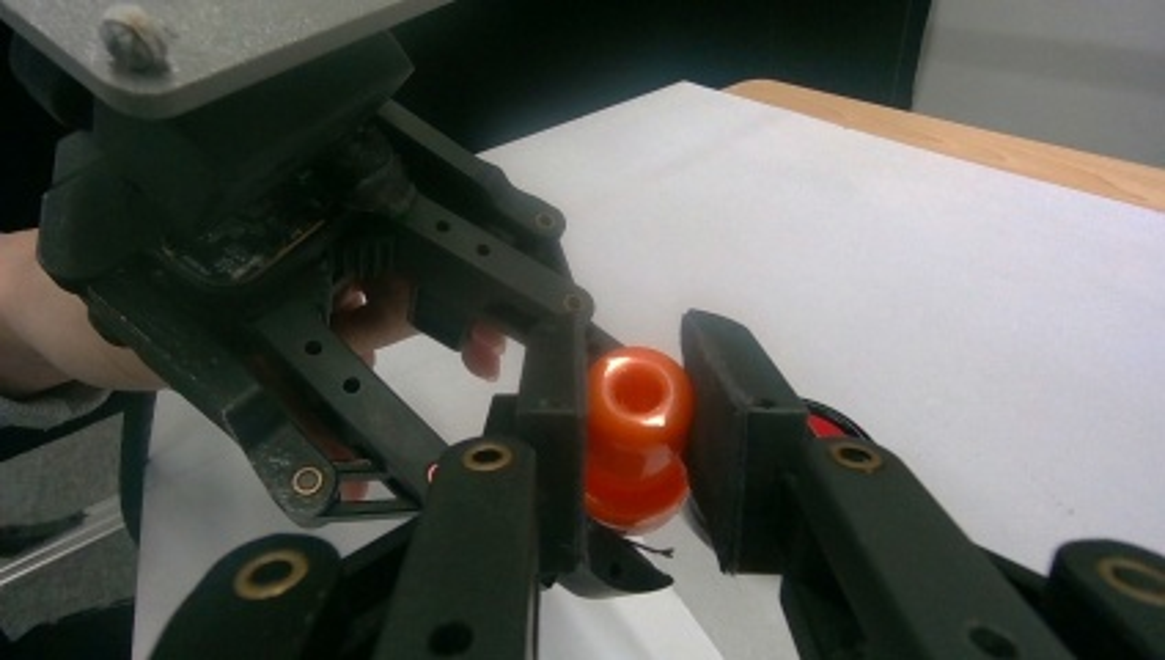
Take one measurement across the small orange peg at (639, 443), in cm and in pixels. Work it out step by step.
Real span ≈ 3.0 cm
Edges: (637, 532), (642, 348)
Span in the image = √((642 - 637)² + (532 - 348)²) = 184 px
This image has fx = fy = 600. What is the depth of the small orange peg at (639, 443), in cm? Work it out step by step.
Distance from the camera = focal length × real span / span in the image = 600 × 3.0 / 184 = 9.8 cm
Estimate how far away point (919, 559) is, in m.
0.053
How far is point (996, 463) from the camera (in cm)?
21.2
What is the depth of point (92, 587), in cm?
108.3
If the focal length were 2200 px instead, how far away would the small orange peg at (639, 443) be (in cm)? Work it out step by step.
Distance from the camera = focal length × real span / span in the image = 2200 × 3.0 / 184 = 35.9 cm
